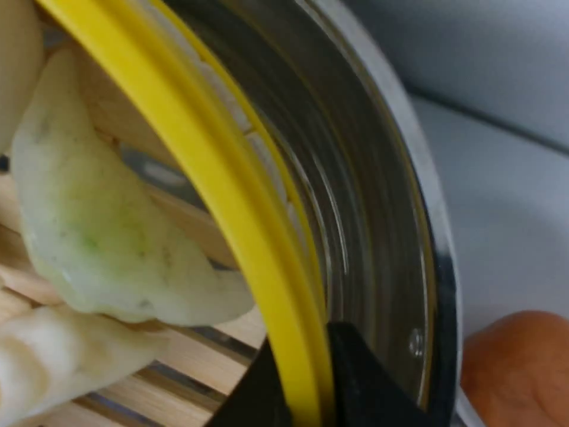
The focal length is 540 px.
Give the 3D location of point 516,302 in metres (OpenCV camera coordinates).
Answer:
(0.086, 0.033, 0.198)

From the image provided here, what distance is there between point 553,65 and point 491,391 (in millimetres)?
111

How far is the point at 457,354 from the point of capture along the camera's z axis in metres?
0.140

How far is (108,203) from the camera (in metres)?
0.121

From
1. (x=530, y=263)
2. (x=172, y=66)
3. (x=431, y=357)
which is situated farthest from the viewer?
(x=530, y=263)

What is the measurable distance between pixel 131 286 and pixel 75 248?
0.015m

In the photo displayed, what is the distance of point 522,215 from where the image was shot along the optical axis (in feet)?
0.655

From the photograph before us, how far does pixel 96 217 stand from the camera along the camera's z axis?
0.120 meters

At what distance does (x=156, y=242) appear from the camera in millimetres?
125

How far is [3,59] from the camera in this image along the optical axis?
10.9cm

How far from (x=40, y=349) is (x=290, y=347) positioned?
85mm

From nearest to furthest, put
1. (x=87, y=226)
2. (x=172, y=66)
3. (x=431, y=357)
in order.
(x=172, y=66)
(x=87, y=226)
(x=431, y=357)

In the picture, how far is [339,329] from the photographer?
0.360ft

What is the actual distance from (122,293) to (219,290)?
0.073 feet

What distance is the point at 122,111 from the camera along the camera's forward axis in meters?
0.122

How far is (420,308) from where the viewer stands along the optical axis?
0.141 m

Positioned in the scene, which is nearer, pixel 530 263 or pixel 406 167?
pixel 406 167

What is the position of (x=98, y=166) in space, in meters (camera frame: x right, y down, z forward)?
(-0.041, -0.010, 0.120)

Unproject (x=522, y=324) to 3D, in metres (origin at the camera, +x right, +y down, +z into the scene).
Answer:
(0.076, 0.036, 0.171)

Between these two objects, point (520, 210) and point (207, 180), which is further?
point (520, 210)

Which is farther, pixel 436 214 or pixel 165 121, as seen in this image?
pixel 436 214

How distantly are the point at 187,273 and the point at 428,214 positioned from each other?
2.40 inches

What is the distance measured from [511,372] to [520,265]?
4.8 cm
